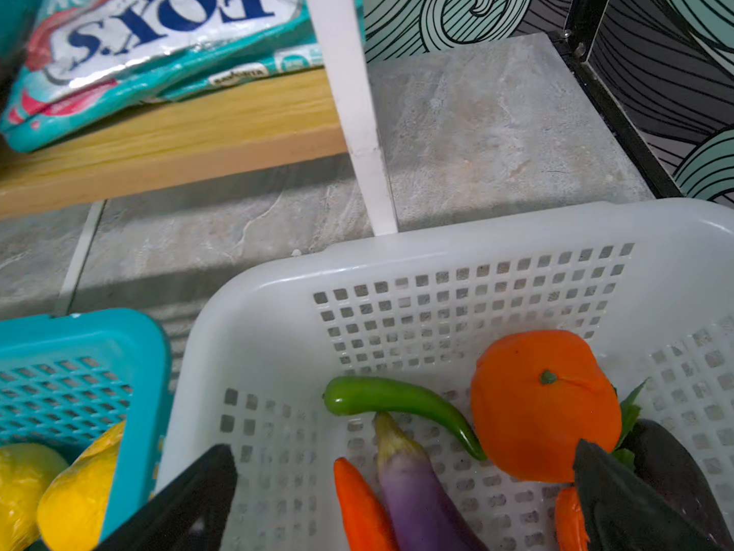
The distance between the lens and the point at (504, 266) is 167 millimeters.
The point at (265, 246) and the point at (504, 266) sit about 214 millimeters from each other.
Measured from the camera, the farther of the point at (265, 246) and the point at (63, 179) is the point at (265, 246).
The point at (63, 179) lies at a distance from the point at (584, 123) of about 391 millimeters.
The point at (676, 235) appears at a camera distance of 149 millimeters.
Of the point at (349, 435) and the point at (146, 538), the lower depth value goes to the point at (146, 538).
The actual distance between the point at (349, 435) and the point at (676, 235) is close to 205 millimeters.
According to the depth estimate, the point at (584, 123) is 320 millimeters from the camera.
